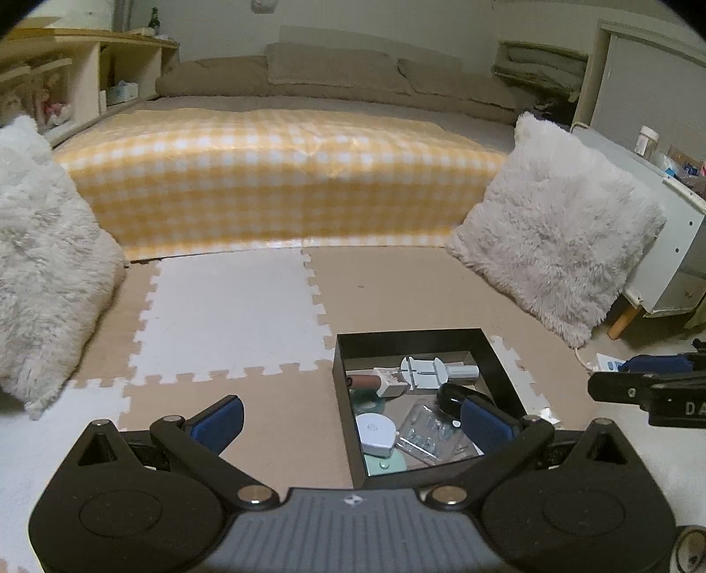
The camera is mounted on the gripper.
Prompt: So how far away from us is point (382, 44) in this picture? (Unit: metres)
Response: 1.415 metres

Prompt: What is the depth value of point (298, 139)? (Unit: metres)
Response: 0.484 metres

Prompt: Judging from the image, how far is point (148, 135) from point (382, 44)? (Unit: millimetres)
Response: 1733 millimetres

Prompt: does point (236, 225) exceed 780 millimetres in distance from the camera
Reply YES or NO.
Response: NO

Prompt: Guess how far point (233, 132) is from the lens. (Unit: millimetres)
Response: 452 millimetres

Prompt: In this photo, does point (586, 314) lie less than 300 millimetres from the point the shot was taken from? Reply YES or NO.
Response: NO

